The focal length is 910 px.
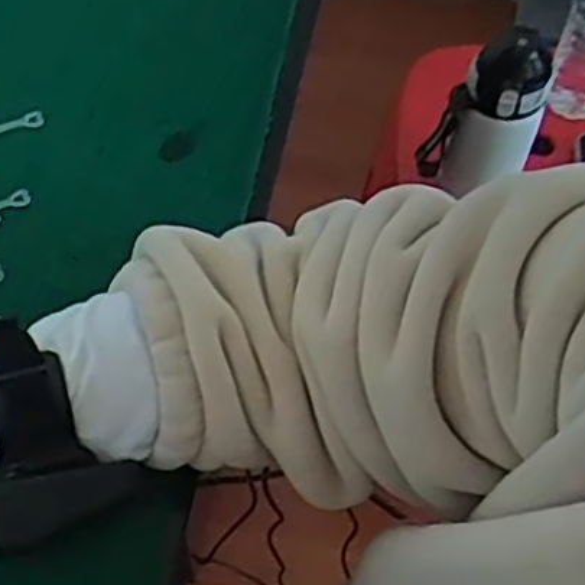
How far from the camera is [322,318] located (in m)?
0.38

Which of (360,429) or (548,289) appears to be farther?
(360,429)

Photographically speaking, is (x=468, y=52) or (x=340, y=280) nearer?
(x=340, y=280)

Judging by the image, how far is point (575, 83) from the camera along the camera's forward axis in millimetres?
937

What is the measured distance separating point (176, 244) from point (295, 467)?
116 mm

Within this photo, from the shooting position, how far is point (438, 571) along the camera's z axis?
0.35 meters

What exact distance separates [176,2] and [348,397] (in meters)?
0.61

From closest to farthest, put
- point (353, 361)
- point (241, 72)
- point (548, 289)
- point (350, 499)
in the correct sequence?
1. point (548, 289)
2. point (353, 361)
3. point (350, 499)
4. point (241, 72)

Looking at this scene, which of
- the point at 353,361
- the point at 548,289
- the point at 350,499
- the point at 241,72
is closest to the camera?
the point at 548,289

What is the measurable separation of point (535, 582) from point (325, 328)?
5.13 inches

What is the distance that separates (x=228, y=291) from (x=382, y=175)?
30.57 inches

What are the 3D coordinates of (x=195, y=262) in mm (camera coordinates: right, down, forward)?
(-43, -13, 405)

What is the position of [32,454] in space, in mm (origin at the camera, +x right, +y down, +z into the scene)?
(-115, 72, 389)

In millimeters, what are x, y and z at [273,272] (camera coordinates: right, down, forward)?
(-9, -9, 411)

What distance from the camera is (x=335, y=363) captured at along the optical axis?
37.4 cm

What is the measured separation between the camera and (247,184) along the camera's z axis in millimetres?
1207

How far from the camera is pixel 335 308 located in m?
0.38

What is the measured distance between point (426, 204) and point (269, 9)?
21.18 inches

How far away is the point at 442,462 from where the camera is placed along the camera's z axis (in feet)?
1.23

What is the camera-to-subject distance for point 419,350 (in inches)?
14.36

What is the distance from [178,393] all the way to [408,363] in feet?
0.33

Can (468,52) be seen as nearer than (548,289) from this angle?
No

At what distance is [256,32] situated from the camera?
36.26 inches
